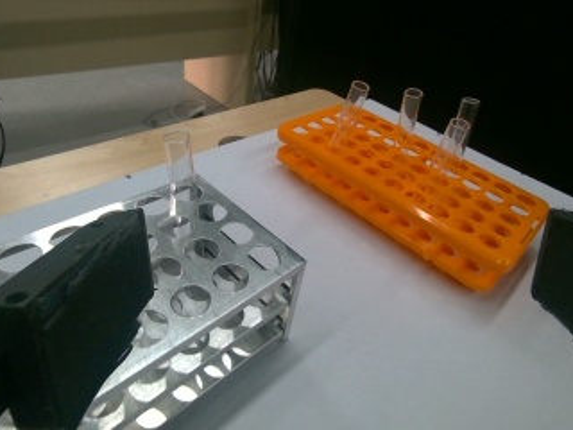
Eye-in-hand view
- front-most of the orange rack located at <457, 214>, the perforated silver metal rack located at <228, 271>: perforated silver metal rack
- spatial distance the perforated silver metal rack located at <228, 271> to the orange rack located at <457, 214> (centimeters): 20
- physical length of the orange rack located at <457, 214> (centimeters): 24
